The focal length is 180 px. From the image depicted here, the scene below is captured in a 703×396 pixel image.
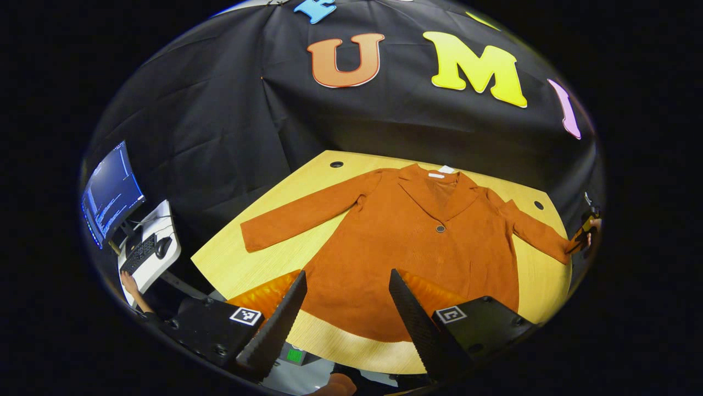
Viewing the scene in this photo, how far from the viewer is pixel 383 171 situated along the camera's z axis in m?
0.59

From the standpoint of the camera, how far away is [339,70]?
0.47m

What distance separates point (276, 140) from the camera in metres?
0.77

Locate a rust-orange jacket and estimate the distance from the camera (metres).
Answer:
(417, 252), 0.318 metres

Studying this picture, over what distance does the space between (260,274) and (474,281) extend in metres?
0.42

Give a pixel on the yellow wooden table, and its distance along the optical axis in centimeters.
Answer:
(264, 269), 30.8 centimeters

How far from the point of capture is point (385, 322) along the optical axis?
212 mm

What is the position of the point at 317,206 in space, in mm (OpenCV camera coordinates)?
(-88, 13, 466)

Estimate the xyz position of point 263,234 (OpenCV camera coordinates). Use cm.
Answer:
(-21.5, 8.9, 39.1)

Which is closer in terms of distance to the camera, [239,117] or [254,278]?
[254,278]

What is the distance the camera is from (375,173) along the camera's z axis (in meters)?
0.58

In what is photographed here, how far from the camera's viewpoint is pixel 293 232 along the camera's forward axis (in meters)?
0.39

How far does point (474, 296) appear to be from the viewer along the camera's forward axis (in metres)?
0.21

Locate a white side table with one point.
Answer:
(152, 269)

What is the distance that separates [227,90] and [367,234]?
2.899 ft

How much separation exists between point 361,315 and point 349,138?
0.68m

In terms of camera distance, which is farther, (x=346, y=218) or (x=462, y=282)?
(x=346, y=218)

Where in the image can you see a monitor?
(110,192)

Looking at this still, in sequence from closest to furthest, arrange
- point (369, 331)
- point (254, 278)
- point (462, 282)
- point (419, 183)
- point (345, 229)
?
point (369, 331), point (462, 282), point (254, 278), point (345, 229), point (419, 183)

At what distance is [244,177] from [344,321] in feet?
2.84

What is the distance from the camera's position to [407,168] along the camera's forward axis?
57.5 centimetres
